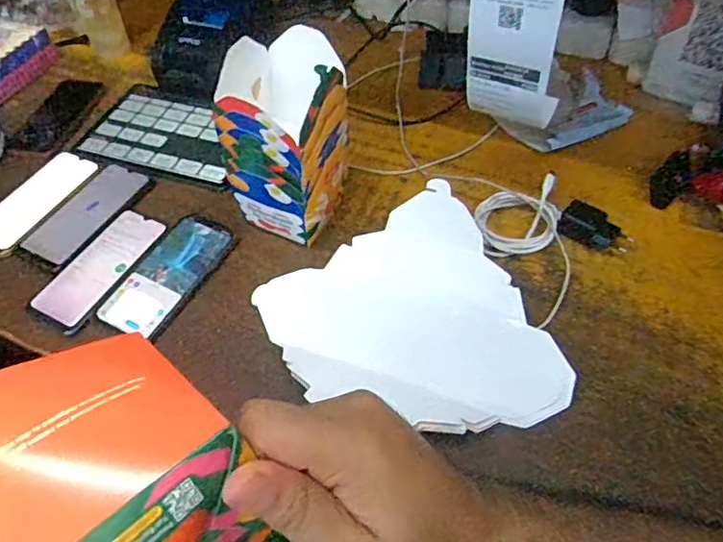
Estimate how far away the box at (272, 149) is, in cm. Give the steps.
Opposite edges: (297, 24), (296, 243)
Real span ≈ 23.8 cm
Apparent span = √((297 - 296)² + (243 - 24)²) = 219 px
Focal length ≈ 580 px
Depth = focal length × real span / apparent span = 580 × 23.8 / 219 = 63.0 cm
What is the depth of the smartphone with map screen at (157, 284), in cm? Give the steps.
Opposite edges: (215, 223), (118, 330)
Real span ≈ 16.3 cm
Apparent span = √((215 - 118)² + (330 - 223)²) = 144 px
Depth = focal length × real span / apparent span = 580 × 16.3 / 144 = 65.7 cm
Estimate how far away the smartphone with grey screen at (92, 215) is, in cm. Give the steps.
Opposite edges: (38, 257), (133, 171)
Real span ≈ 16.1 cm
Apparent span = √((133 - 38)² + (257 - 171)²) = 128 px
Depth = focal length × real span / apparent span = 580 × 16.1 / 128 = 73.0 cm
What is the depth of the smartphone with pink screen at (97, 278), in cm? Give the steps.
Opposite edges: (150, 218), (49, 319)
Real span ≈ 16.4 cm
Apparent span = √((150 - 49)² + (319 - 218)²) = 143 px
Depth = focal length × real span / apparent span = 580 × 16.4 / 143 = 66.5 cm
